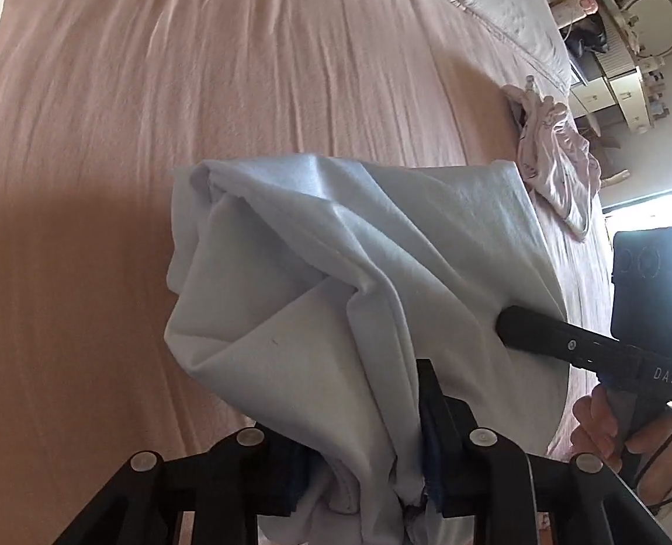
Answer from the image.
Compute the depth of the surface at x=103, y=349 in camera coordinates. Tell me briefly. 12.5 cm from the camera.
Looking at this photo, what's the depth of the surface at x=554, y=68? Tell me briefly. Maybe 58.4 cm.
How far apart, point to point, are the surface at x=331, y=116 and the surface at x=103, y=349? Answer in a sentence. That's roughly 18.8 cm.
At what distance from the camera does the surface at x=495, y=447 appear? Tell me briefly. Approximately 6.9 cm.
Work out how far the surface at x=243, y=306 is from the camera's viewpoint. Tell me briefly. Depth: 9.5 cm.
